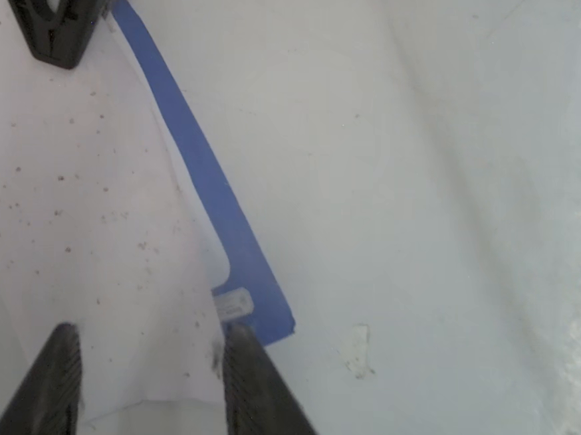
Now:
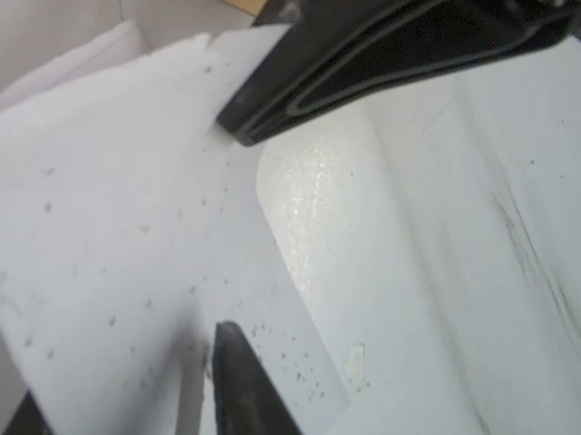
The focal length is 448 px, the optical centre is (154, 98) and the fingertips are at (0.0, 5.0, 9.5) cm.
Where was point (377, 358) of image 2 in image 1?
[385, 337]
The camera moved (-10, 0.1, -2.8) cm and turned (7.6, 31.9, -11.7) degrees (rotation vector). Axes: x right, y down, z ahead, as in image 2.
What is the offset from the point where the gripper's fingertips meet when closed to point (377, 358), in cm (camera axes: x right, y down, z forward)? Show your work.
In image 1: (385, 337)
Lens distortion: small
Corrected for the turn = (385, 337) rotated by (-7.6, -31.9, 11.7) degrees = (69, 411)
Shift in x = 69 − 377 = -308 px
Pixels from centre = 69 − 154 = -85 px
Depth = (focal length × move right − pixels from centre × move ahead) ÷ shift = (448 × (-10) − (-85) × (-2.8)) ÷ (-308) = (-4480 − 238) ÷ (-308) = -4718 ÷ (-308) = 15.3 cm
Right of the camera ≈ 7.7 cm
Down from the camera ≈ 8.4 cm
Offset = (right, down, depth) − fingertips = (7.7, 8.4, 15.3) − (0.0, 5.0, 9.5) = (7.7, 3.4, 5.8) cm
Is that point where the fingertips would close? no
